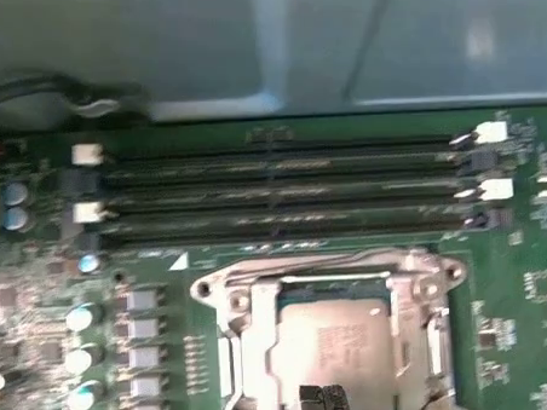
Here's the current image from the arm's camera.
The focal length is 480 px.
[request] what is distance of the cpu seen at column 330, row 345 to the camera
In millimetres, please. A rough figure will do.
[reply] 168 mm
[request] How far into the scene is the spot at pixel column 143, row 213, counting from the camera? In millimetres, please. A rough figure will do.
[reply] 181 mm
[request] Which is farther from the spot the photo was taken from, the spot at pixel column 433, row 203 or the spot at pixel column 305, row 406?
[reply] The spot at pixel column 433, row 203
